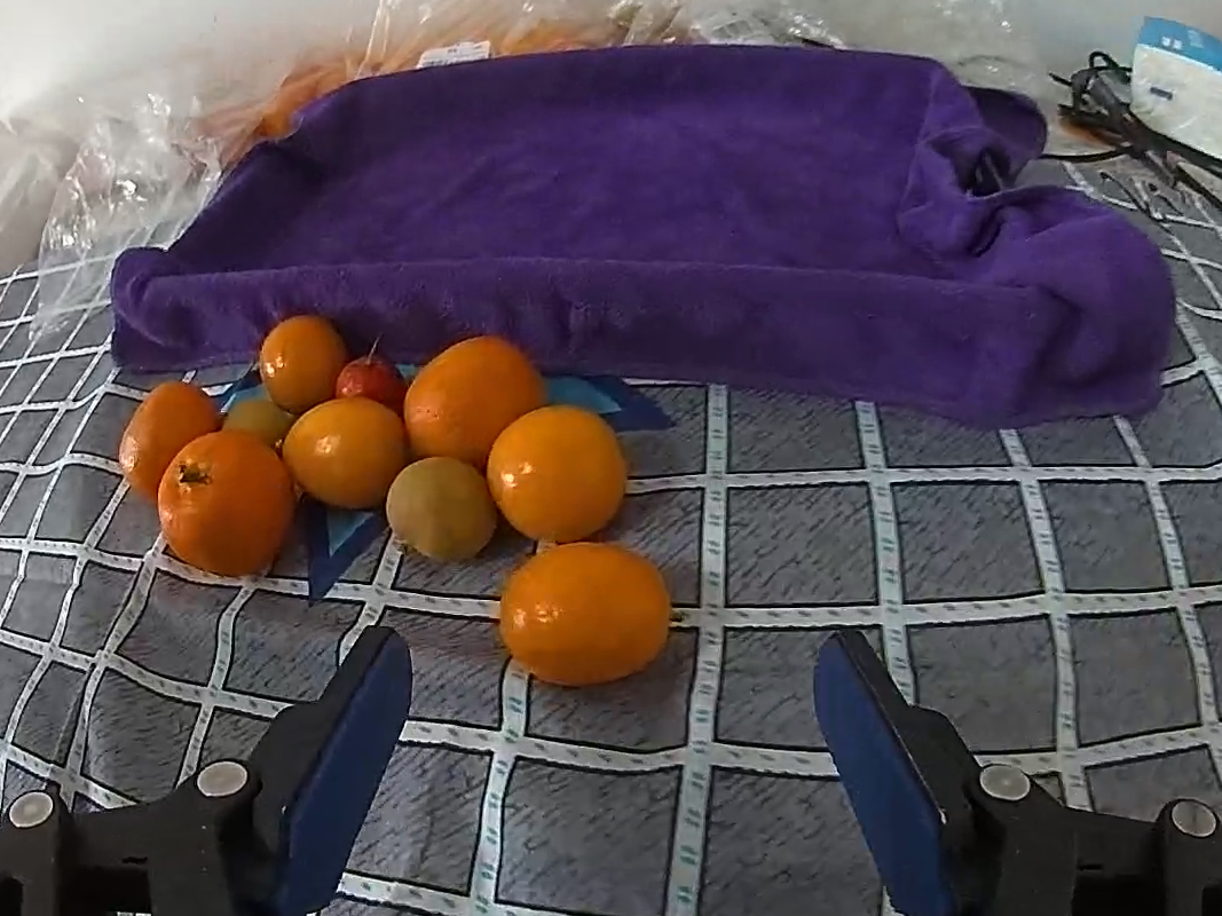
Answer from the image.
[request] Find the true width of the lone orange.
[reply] 3.7 cm
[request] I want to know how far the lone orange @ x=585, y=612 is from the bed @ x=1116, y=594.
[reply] 13.1 cm
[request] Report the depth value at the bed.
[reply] 14.1 cm
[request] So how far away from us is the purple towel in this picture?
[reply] 26.4 cm
